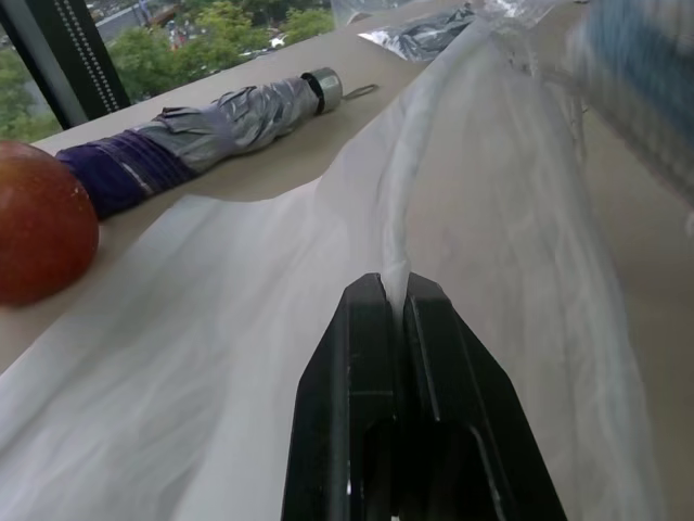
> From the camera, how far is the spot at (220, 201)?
The camera is 11.1 in from the spot at (220, 201).
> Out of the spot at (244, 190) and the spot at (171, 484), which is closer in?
It looks like the spot at (171, 484) is nearer.
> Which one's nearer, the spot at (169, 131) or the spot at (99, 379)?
That would be the spot at (99, 379).
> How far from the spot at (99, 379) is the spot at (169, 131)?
Around 7.1 in, point to point.
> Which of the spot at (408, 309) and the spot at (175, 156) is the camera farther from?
The spot at (175, 156) is deeper.
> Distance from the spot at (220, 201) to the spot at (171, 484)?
approx 7.1 in
